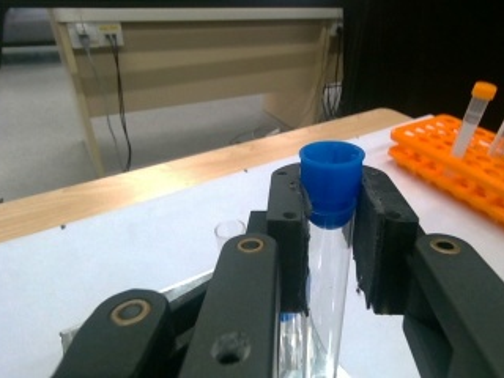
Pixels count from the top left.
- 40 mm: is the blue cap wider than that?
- nope
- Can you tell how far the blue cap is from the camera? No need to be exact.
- ~94 mm
